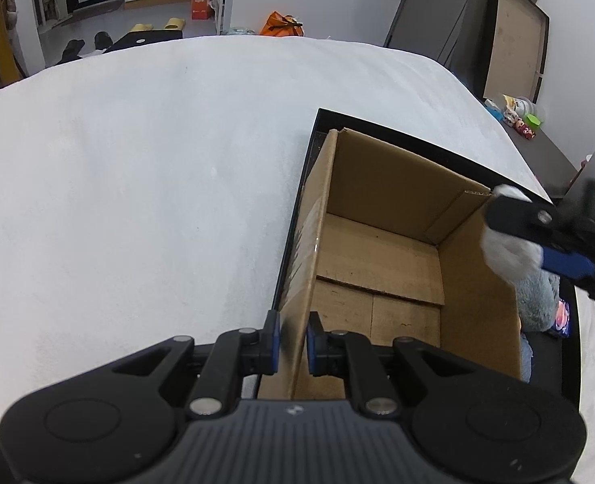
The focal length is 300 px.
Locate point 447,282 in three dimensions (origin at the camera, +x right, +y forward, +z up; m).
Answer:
(0.134, 0.246, -0.036)

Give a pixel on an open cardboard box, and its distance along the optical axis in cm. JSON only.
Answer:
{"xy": [382, 255], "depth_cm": 25.7}

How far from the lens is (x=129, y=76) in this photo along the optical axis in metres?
0.370

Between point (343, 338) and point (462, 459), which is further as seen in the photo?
point (343, 338)

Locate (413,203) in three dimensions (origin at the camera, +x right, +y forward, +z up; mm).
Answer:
(96, 234, 32)

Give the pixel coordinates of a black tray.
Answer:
(555, 357)

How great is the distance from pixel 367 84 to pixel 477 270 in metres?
0.379

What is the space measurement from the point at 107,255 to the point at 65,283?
4.9cm

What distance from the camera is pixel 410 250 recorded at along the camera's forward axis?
26.6cm

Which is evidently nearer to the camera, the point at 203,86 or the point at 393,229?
the point at 393,229

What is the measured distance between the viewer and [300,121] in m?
0.361

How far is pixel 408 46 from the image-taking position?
126.5 cm

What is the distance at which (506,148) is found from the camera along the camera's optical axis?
44.4 centimetres

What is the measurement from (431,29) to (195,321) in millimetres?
1551

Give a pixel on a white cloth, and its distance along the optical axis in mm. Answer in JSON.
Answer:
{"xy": [135, 179], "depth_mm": 274}

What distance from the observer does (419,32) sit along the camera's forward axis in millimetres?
1148

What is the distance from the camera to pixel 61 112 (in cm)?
31.0

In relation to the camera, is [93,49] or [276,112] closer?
[276,112]

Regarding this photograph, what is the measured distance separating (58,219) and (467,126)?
619mm

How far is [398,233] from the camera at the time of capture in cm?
27.0
